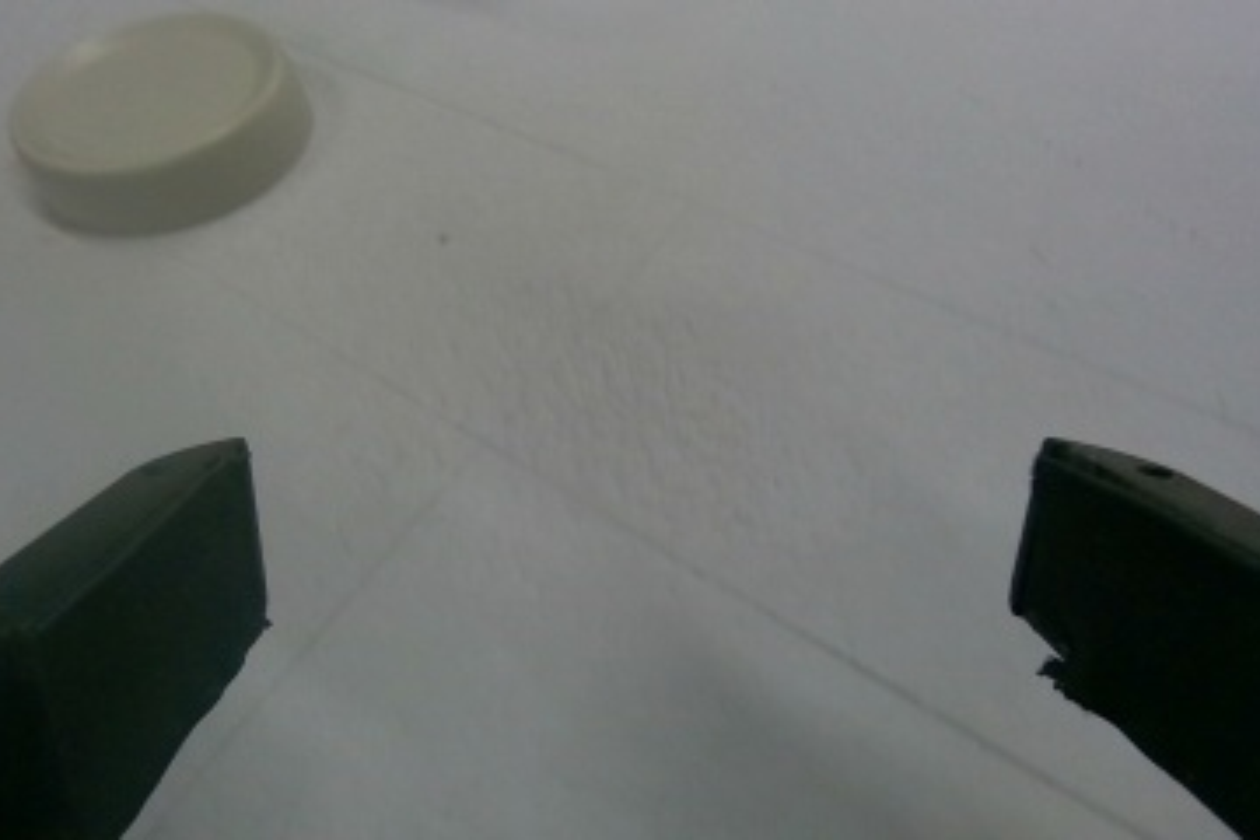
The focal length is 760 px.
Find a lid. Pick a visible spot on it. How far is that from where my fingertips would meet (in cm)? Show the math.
Where the fingertips would meet: pixel (626, 463), depth ≈ 11.2 cm
Lid: pixel (159, 120), depth ≈ 21.3 cm
Forward = object depth - fingertip depth = 21.3 - 11.2 = 10.1 cm
Right of the fingertips ≈ -12.3 cm
Down from the fingertips ≈ -9.1 cm
Straight-line distance = √(forward² + right² + down²) = √(10.1² + (-12.3)² + (-9.1)²) = 18.3 cm
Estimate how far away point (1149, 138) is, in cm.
21.6
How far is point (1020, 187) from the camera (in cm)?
20.8
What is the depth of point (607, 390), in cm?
17.8
